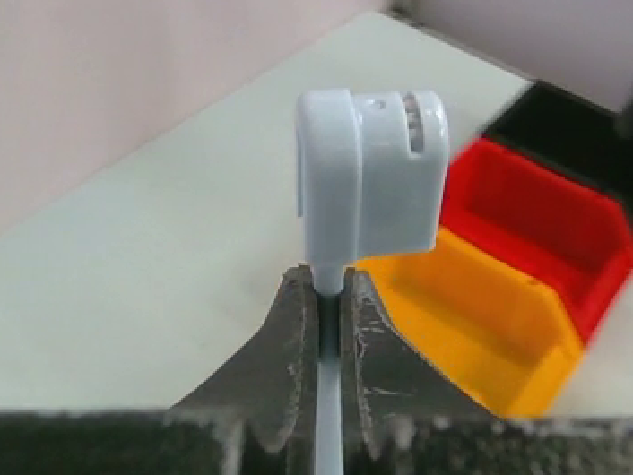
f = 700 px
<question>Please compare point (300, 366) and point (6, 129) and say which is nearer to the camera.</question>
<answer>Point (300, 366) is nearer.</answer>
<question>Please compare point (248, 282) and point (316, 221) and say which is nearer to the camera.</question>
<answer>Point (316, 221) is nearer.</answer>
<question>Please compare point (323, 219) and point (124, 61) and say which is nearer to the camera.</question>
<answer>Point (323, 219) is nearer.</answer>
